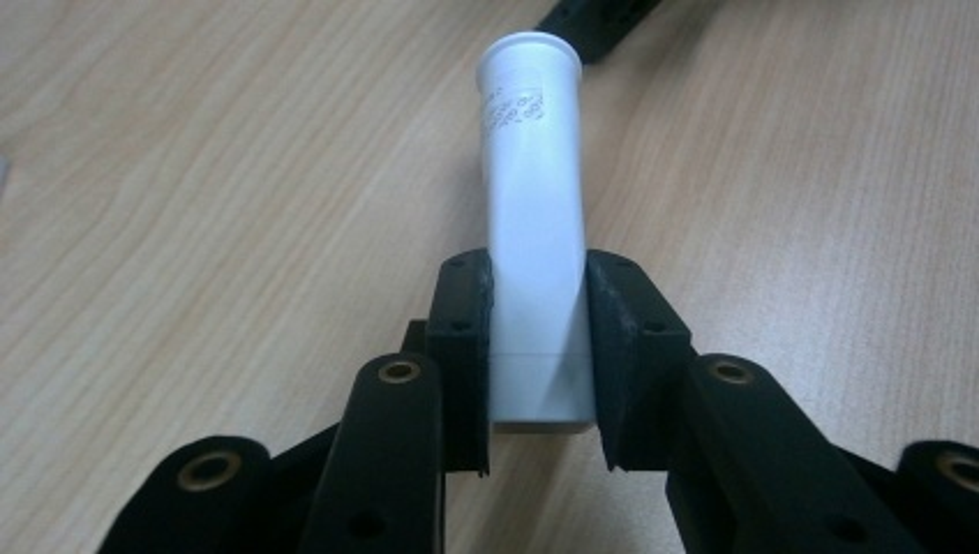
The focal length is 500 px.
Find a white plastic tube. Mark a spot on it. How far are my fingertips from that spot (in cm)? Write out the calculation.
Where the fingertips would meet: at (532, 310), depth ≈ 11.4 cm
White plastic tube: at (541, 391), depth ≈ 9.1 cm
Forward = object depth - fingertip depth = 9.1 - 11.4 = -2.3 cm
Right of the fingertips ≈ 0.0 cm
Down from the fingertips ≈ 1.3 cm
Total distance = √(forward² + right² + down²) = √((-2.3)² + 0.0² + 1.3²) = 2.6 cm
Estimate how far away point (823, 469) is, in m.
0.055
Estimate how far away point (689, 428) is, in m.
0.073
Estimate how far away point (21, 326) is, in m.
0.143
